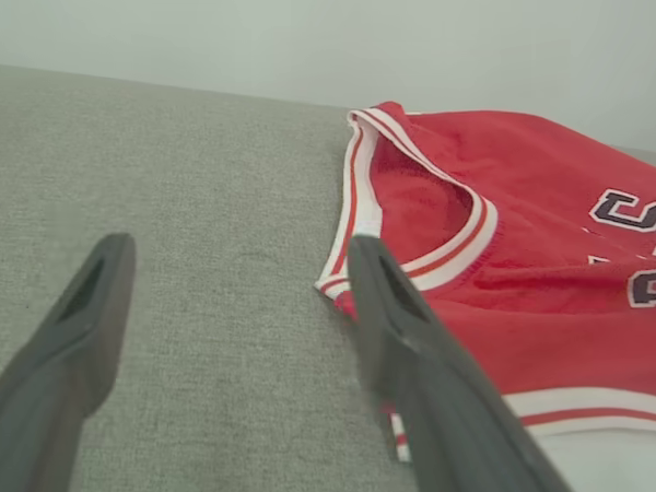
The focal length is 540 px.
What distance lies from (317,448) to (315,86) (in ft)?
1.737

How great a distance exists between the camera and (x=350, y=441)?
0.667 ft

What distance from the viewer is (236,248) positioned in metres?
0.264

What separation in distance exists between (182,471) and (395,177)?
0.220m

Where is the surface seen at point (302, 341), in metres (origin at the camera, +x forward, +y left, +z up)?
(0.230, 0.011, -0.041)

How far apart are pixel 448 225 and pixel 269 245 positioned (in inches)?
4.09

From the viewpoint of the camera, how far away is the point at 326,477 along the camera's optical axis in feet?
0.626

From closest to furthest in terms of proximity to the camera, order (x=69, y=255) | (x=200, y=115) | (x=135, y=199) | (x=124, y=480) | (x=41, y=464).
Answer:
1. (x=41, y=464)
2. (x=124, y=480)
3. (x=69, y=255)
4. (x=135, y=199)
5. (x=200, y=115)

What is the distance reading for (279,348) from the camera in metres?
0.224

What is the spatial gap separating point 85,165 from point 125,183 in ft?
0.099

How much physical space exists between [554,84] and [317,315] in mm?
597

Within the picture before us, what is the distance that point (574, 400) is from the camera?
230mm

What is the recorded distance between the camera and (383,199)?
0.316 meters

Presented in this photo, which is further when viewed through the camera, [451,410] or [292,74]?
[292,74]

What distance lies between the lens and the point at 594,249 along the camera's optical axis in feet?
1.032

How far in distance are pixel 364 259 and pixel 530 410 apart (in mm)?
156

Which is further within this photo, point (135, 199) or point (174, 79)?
point (174, 79)

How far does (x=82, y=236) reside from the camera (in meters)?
0.243

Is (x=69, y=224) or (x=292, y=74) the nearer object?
(x=69, y=224)

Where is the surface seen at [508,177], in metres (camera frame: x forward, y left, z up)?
(0.354, -0.110, 0.043)

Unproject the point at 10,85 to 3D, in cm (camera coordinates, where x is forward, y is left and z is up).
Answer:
(36.7, 24.4, 12.5)

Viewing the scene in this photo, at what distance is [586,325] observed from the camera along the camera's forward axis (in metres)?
0.253

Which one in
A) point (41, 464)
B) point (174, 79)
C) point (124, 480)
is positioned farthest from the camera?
point (174, 79)
